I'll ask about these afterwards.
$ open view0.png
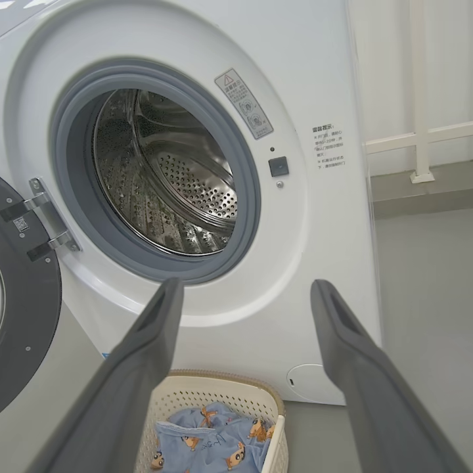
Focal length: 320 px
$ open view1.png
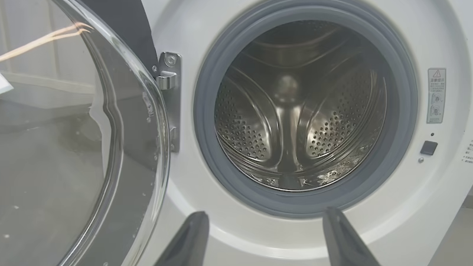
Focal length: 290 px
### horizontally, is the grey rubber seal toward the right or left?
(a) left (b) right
b

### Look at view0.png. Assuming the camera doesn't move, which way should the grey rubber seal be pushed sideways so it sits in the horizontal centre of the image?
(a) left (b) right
b

